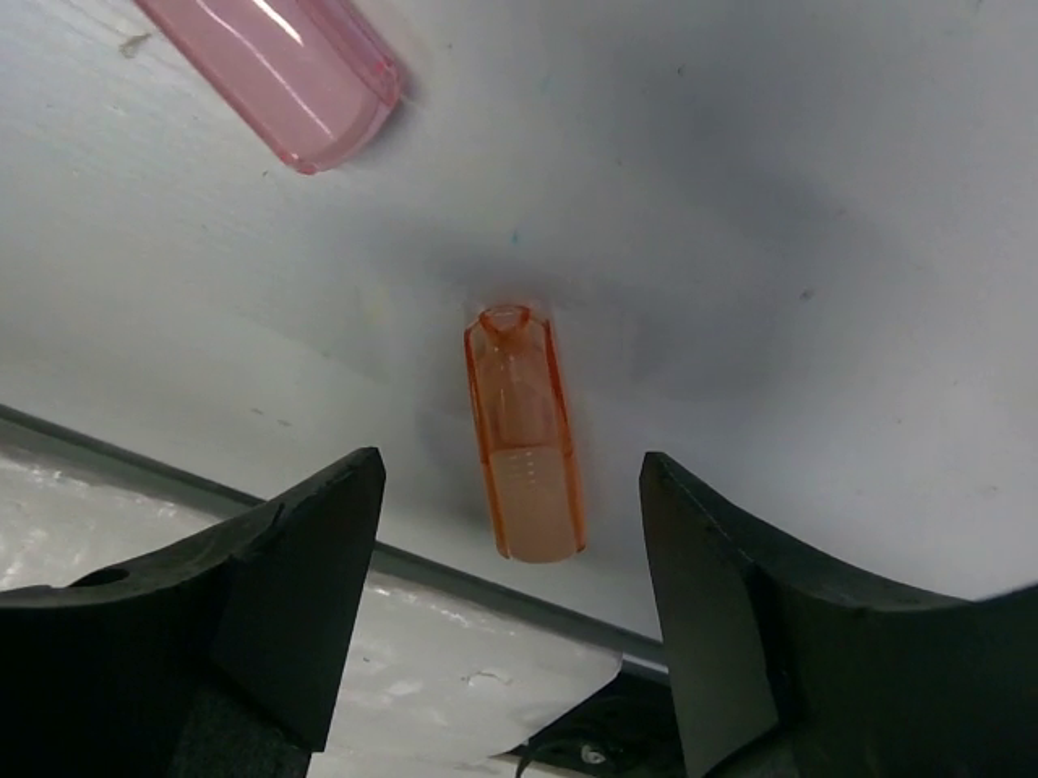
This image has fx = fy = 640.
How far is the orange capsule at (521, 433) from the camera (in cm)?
16.5
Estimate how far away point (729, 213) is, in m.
0.13
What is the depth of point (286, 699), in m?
0.10
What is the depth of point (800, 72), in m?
0.12
